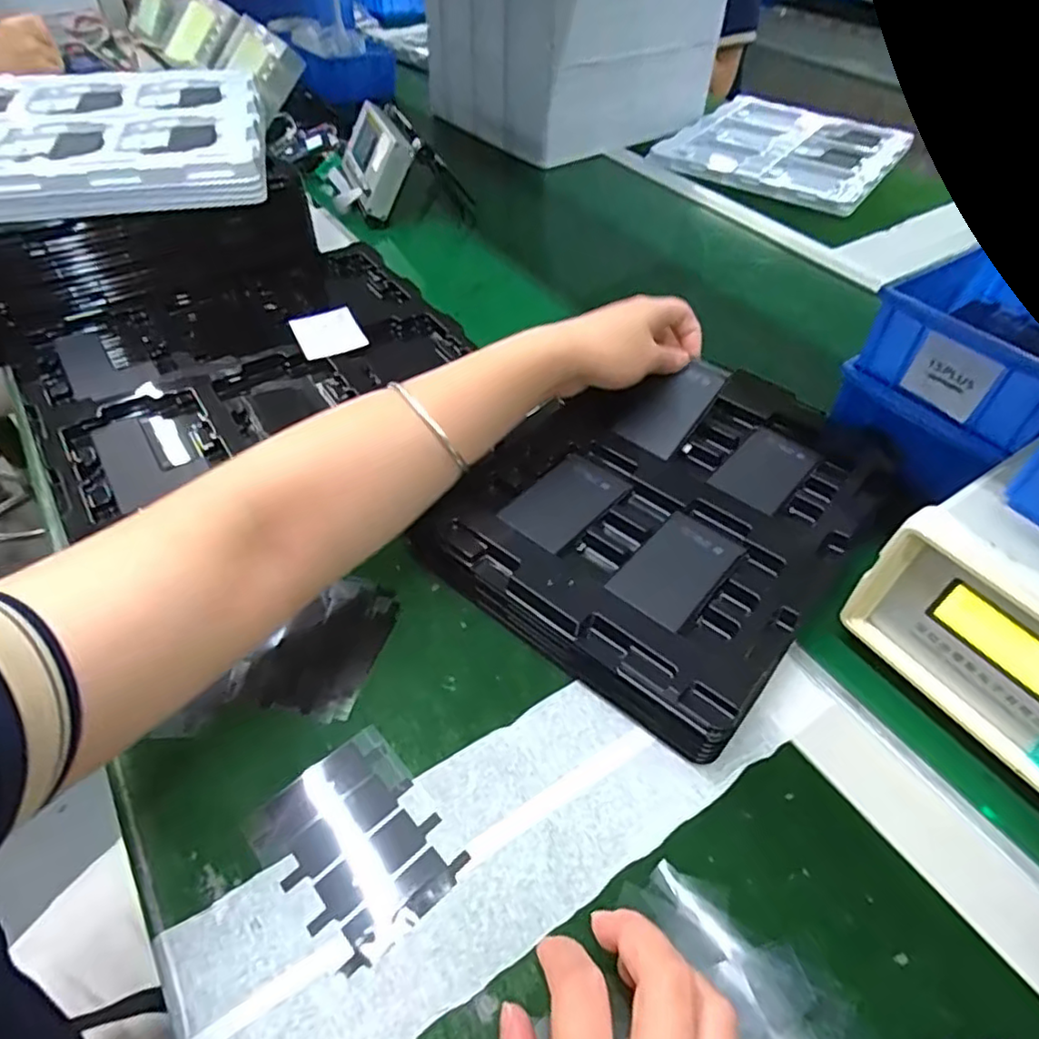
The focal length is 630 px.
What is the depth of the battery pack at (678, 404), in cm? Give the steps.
Edges: (702, 361), (642, 449)
Physical size ~ 7.5 cm
Apparent size = sqrt((702 - 642)**2 + (449 - 361)**2) = 107 px
Depth = focal length * physical size / apparent size = 630 * 7.5 / 107 = 44.2 cm
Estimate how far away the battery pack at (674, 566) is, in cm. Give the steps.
Edges: (710, 528), (644, 614)
Physical size ~ 6.2 cm
Apparent size = sqrt((710 - 644)**2 + (614 - 528)**2) = 108 px
Depth = focal length * physical size / apparent size = 630 * 6.2 / 108 = 36.2 cm
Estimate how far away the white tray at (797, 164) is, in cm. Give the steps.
Edges: (658, 141), (874, 189)
Physical size ~ 32.1 cm
Apparent size = sqrt((874 - 658)**2 + (189 - 141)**2) = 221 px
Depth = focal length * physical size / apparent size = 630 * 32.1 / 221 = 91.5 cm
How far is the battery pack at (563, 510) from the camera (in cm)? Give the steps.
Edges: (524, 536), (603, 467)
Physical size ~ 6.6 cm
Apparent size = sqrt((603 - 524)**2 + (536 - 467)**2) = 105 px
Depth = focal length * physical size / apparent size = 630 * 6.6 / 105 = 39.6 cm
